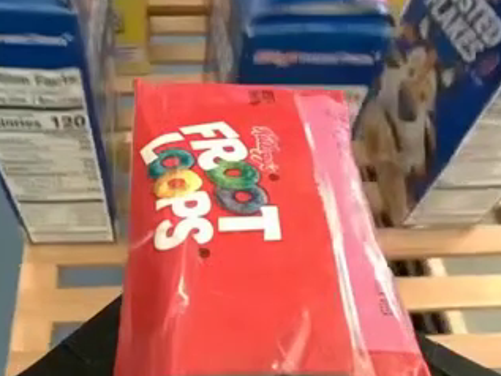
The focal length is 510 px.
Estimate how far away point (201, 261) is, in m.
0.071
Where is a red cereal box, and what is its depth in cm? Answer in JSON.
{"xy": [255, 294], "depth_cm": 6.8}
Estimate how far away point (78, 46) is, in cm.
14.2
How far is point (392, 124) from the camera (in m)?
0.238
